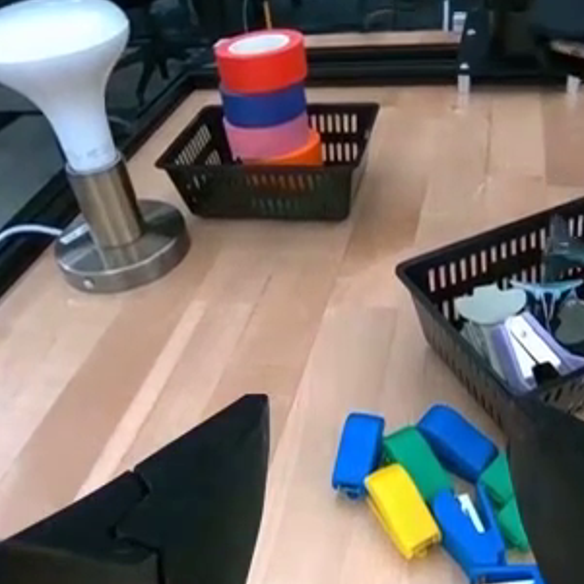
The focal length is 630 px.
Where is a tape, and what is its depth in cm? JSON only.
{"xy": [259, 57], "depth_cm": 42.0}
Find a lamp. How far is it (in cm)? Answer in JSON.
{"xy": [43, 45], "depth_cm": 35.4}
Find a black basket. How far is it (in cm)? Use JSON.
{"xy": [229, 191], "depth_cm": 47.9}
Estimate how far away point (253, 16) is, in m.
2.292
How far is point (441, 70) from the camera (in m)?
0.670
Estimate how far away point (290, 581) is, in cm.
27.1
